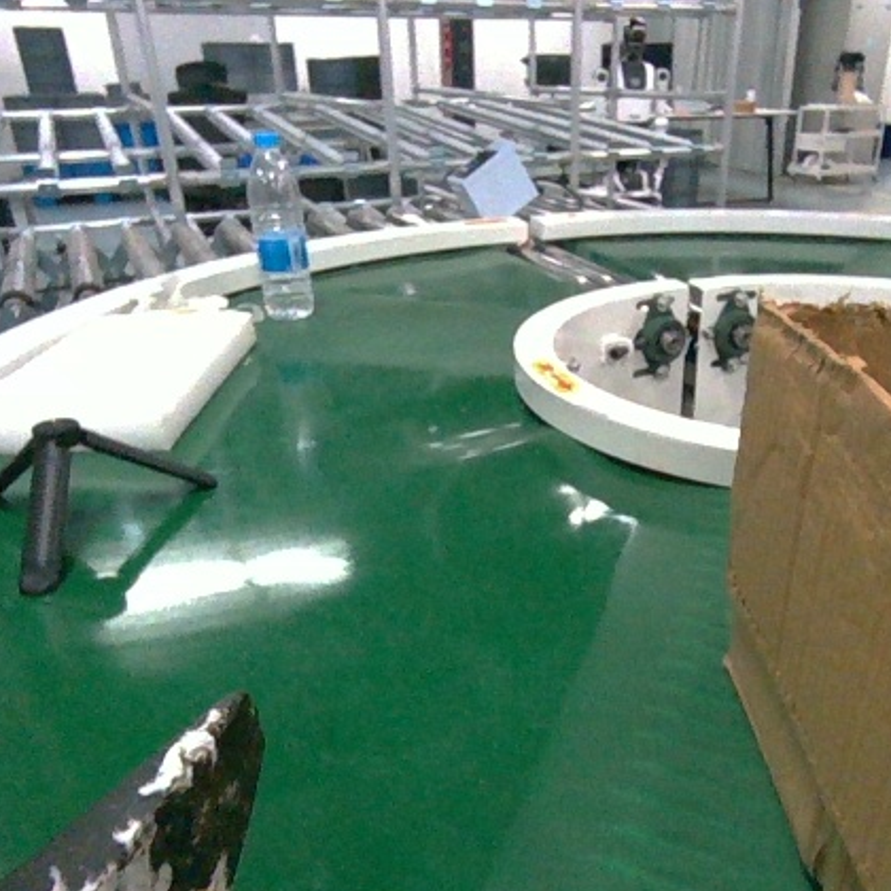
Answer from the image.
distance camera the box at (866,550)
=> 27.3cm
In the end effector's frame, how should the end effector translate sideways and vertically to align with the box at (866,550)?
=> 9.3cm to the right, then 7.4cm down
